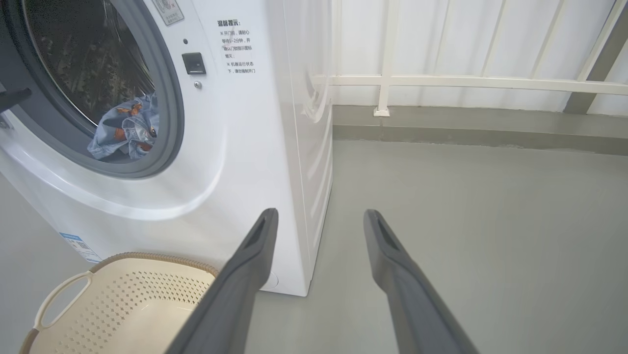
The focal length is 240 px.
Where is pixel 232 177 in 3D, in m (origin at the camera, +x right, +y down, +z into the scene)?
(-0.108, -0.026, 0.318)

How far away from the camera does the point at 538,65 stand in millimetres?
854

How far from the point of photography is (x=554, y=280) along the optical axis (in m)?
0.478

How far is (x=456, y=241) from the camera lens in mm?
584

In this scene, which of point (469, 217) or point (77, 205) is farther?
point (469, 217)

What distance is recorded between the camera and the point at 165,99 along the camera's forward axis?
284 mm

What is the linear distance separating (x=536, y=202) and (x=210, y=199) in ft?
2.733

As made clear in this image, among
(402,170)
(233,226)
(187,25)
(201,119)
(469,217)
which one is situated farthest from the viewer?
(402,170)

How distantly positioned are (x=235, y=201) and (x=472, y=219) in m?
0.609

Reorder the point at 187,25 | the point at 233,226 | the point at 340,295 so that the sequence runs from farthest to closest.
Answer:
the point at 340,295, the point at 233,226, the point at 187,25

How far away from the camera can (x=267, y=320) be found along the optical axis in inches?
18.78

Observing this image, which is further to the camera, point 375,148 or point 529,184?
point 375,148

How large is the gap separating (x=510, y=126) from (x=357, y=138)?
57.7 cm

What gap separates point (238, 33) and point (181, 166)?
213mm

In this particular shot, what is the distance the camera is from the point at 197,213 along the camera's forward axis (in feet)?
1.240

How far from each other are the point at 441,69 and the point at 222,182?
1012 mm

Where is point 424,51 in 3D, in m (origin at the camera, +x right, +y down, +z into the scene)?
(0.425, -0.562, 0.922)

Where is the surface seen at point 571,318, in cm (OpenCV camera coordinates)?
(46.6, 21.9, 41.5)

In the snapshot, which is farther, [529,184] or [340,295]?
[529,184]

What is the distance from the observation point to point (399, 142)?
0.997m

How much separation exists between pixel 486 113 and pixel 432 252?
2.642 ft

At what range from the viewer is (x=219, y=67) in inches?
9.19

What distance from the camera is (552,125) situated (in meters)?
0.897
